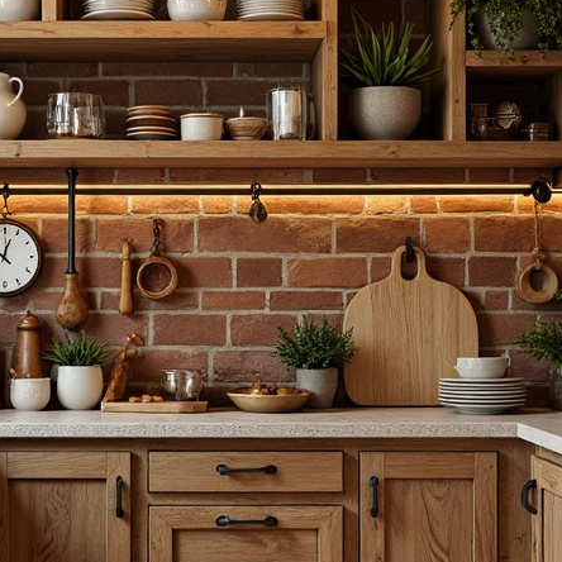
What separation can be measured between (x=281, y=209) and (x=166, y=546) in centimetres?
116

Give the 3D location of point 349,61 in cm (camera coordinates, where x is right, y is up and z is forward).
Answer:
(20, 65, 355)

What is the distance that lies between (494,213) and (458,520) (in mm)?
1061

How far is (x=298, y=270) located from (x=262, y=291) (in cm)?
13

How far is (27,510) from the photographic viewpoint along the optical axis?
3.04 meters

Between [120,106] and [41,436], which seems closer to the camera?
[41,436]

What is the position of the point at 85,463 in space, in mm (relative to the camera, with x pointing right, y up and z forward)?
(-501, -468, 3041)

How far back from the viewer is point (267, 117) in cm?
371

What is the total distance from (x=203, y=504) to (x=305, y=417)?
0.38 m

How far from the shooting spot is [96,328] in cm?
366

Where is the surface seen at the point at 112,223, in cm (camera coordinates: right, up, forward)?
(-52, 18, 368)

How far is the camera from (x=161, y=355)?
366 centimetres

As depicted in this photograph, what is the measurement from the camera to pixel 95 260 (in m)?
3.67

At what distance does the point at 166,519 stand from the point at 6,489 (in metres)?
0.42

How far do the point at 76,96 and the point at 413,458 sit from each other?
1.38 meters

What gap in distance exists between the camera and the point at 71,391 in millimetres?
3474

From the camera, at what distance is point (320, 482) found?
10.1ft

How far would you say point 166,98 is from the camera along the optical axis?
3695mm

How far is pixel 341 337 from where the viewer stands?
3.63 metres

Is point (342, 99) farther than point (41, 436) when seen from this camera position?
Yes

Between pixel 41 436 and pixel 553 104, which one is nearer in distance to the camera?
pixel 41 436
